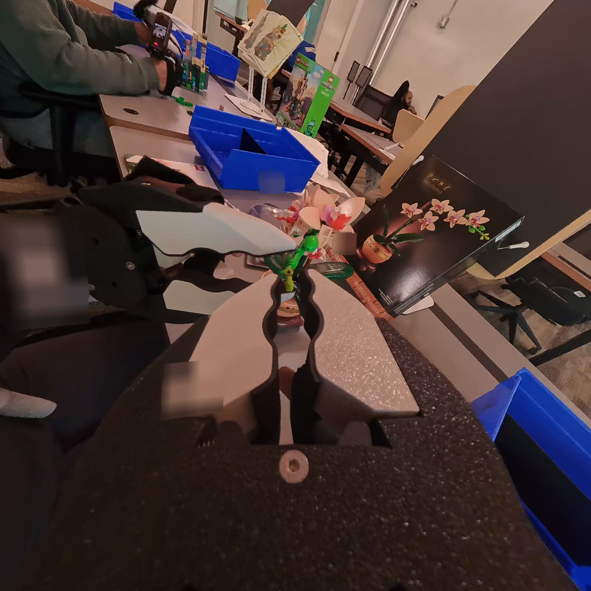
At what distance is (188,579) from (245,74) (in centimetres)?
654.0

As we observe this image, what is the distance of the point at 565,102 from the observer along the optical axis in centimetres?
37.9

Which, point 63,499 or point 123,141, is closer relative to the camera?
point 63,499

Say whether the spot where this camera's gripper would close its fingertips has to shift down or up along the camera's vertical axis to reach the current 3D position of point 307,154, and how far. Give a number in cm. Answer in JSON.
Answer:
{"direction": "up", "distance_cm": 40.5}

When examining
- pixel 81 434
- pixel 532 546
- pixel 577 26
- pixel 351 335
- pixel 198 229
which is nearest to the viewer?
pixel 532 546

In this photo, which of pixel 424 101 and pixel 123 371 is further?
pixel 424 101

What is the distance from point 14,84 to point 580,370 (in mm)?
3804

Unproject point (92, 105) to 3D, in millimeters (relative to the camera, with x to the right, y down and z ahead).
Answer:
(-575, -540, 703)

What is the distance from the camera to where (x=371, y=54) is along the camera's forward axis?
15.834 feet

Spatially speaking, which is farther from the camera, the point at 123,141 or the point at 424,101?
the point at 424,101

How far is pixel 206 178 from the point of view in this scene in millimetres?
608

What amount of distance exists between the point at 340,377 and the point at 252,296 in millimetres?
51

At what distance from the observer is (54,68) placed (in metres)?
0.608

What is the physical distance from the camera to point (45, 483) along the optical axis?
0.872 ft

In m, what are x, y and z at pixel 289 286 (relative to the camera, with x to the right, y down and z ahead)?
(-0.004, -0.006, 0.155)

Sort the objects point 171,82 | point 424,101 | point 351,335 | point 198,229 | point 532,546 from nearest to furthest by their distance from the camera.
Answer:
point 532,546, point 351,335, point 198,229, point 171,82, point 424,101

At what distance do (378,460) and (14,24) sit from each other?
1028 millimetres

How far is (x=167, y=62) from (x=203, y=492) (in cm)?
115.2

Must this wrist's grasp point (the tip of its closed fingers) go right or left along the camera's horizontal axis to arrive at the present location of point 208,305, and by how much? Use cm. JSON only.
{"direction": "left", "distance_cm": 5.9}

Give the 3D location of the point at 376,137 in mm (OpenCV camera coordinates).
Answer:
(784, -1528, 2397)

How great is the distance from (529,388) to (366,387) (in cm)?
48.6

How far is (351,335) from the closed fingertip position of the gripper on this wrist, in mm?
66

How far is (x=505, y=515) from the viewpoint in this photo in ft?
0.152

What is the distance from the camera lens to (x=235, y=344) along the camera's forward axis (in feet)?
0.268

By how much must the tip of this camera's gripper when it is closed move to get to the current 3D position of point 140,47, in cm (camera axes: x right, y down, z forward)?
(-57.1, -90.3, 77.1)

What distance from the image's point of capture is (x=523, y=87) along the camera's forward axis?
41.3cm

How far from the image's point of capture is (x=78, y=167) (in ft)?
2.797
